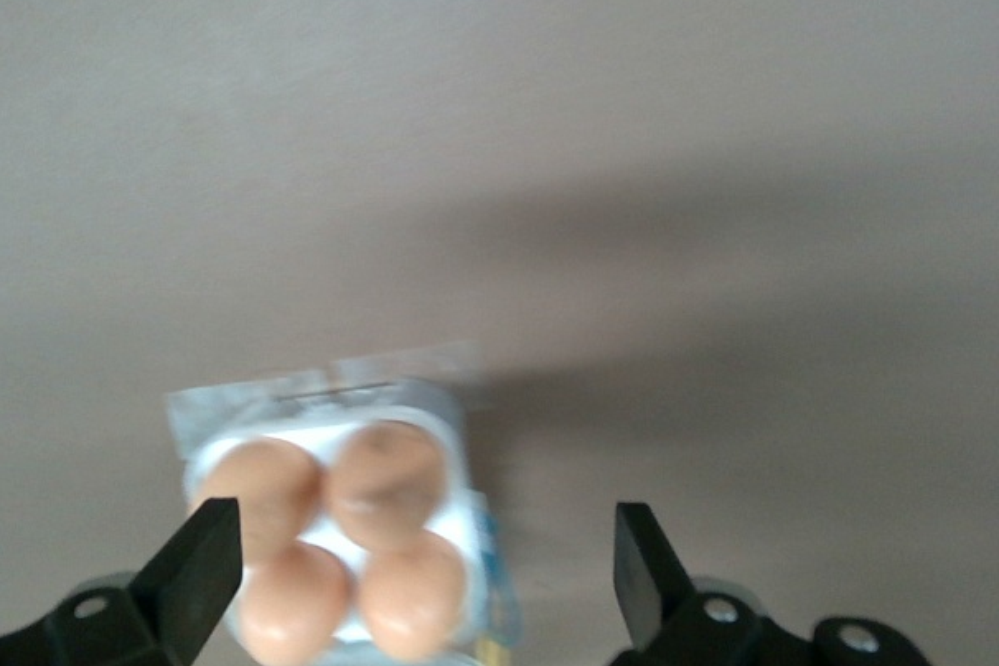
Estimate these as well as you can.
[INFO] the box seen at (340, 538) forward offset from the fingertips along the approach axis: 0.063 m.
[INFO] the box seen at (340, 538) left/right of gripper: Left.
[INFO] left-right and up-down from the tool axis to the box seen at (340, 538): Left: 0.038 m / down: 0.040 m.
